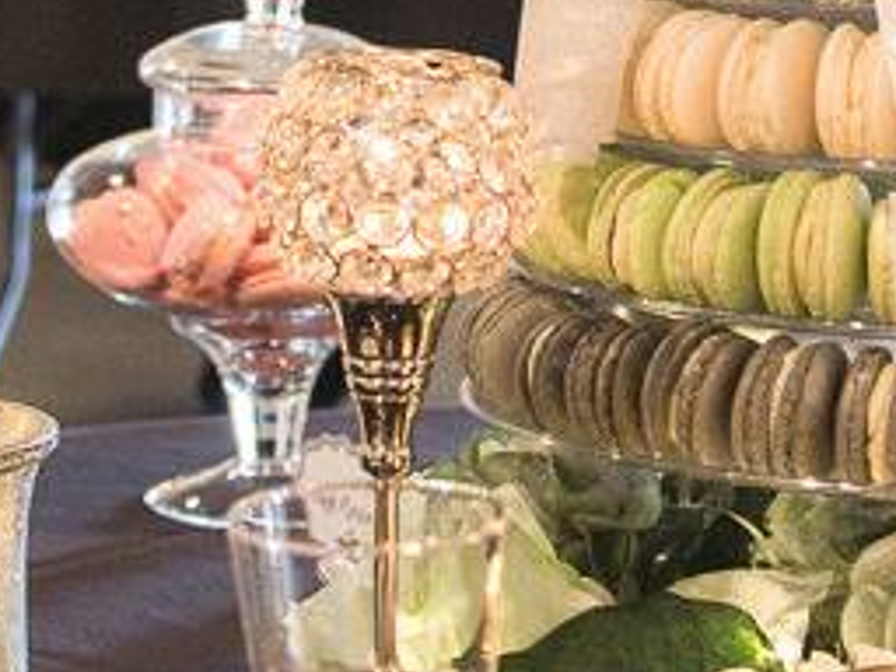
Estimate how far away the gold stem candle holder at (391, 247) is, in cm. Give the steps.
Edges: (263, 133), (396, 659)
Physical size ≈ 15.9 cm
Size in the image = √((396 − 263)² + (659 − 133)²) = 543 px
Focal length ≈ 3940 px
Depth = focal length × physical size ÷ size in the image = 3940 × 15.9 ÷ 543 = 115.4 cm
